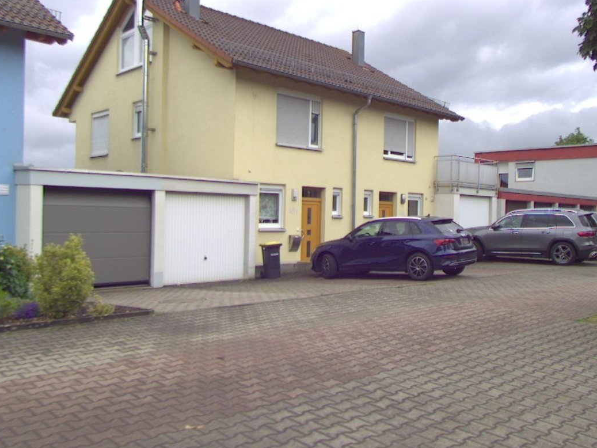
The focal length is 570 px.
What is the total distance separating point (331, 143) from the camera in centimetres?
1815

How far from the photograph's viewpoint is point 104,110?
21.1 m

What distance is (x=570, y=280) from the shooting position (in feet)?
40.6

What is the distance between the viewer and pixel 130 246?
1276cm

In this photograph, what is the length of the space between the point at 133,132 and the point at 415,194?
412 inches

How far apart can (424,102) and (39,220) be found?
1395 cm

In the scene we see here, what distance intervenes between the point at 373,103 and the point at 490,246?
600cm

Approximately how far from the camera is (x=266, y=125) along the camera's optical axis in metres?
16.3

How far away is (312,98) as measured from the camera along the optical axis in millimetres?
17585

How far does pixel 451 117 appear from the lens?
885 inches

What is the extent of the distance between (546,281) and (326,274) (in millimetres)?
5132

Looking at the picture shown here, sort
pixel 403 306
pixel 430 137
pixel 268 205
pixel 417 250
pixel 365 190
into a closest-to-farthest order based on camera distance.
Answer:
pixel 403 306
pixel 417 250
pixel 268 205
pixel 365 190
pixel 430 137

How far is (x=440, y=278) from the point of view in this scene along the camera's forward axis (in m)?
12.3

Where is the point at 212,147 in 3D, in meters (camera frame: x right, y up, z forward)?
(-2.48, 2.13, 16.33)

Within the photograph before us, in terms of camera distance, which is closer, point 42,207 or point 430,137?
point 42,207

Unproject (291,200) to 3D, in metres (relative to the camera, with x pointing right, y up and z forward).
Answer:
(-0.21, 0.68, 17.08)

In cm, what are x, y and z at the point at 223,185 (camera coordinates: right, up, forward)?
(-188, 94, 1425)

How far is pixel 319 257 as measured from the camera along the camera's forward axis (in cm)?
1481

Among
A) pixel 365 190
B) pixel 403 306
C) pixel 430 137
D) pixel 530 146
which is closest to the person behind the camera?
pixel 403 306

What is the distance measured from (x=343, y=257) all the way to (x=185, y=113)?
6887 mm

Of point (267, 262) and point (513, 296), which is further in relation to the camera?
point (267, 262)

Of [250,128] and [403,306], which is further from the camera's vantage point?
[250,128]

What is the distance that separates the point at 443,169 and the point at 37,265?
57.7 ft
